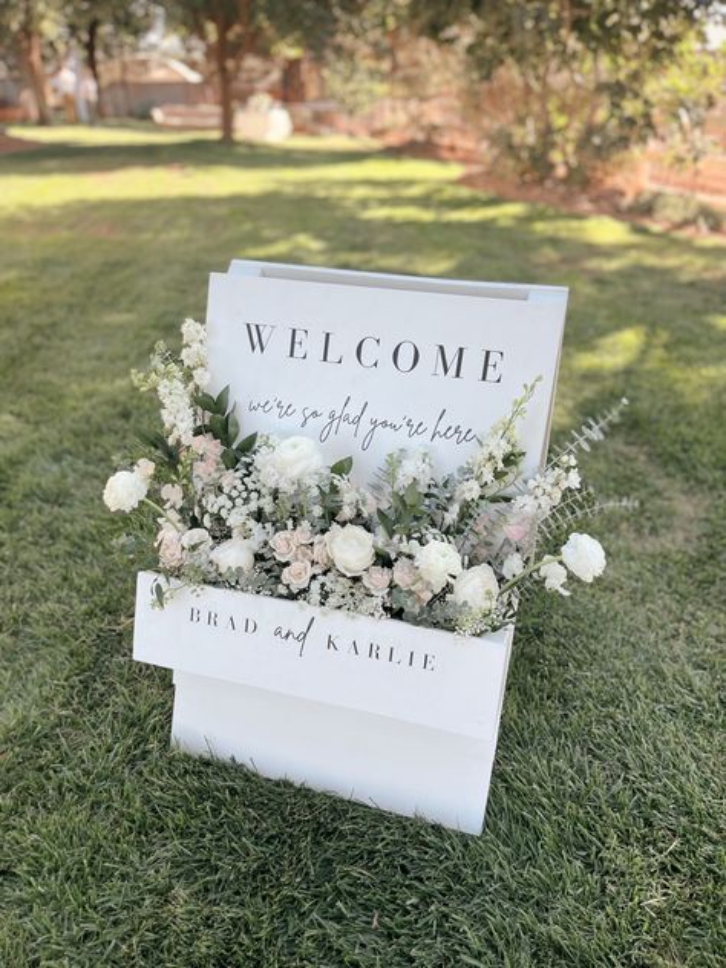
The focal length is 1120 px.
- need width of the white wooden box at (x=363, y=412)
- About 0.65 m
